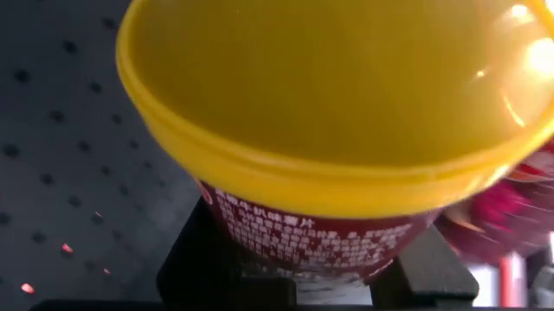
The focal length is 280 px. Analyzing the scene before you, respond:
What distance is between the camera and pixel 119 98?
6.47 inches

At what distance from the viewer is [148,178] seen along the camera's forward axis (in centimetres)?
21.1

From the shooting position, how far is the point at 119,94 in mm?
163

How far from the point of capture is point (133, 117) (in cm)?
18.0

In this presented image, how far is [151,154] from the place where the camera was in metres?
0.21

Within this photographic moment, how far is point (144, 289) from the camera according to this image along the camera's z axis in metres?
0.25
